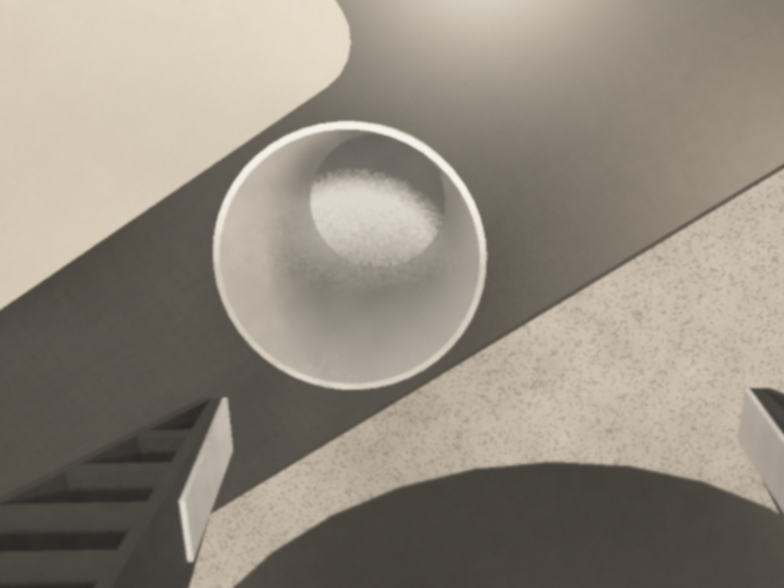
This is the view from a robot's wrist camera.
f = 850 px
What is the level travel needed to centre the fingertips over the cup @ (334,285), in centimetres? 3.2 cm
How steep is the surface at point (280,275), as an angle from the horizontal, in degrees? 85 degrees
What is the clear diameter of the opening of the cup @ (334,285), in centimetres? 5.0 cm
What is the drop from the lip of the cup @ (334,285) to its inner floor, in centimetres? 7.7 cm
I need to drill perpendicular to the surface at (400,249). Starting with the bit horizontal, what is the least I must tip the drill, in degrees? 90 degrees
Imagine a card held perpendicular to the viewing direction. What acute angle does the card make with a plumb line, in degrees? 75 degrees
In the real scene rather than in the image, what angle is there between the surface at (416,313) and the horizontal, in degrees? 86 degrees
